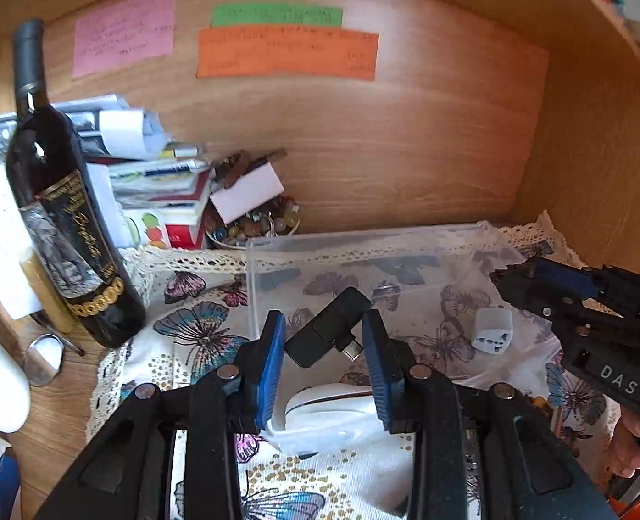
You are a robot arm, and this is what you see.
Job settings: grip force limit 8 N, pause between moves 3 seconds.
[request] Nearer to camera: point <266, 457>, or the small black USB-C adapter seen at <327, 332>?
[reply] The small black USB-C adapter seen at <327, 332> is the nearer one.
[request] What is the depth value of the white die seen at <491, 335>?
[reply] The camera is 8.4 inches from the white die seen at <491, 335>.
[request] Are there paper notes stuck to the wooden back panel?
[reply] Yes, there are.
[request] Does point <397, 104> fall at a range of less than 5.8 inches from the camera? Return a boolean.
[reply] false
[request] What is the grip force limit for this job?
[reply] 8 N
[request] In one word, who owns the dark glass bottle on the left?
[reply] Unknown
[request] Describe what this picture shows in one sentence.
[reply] A black gripper with blue pads holds a small black connector above a clear plastic bin on a butterfly-patterned cloth, with a dark bottle, papers and a second gripper nearby.
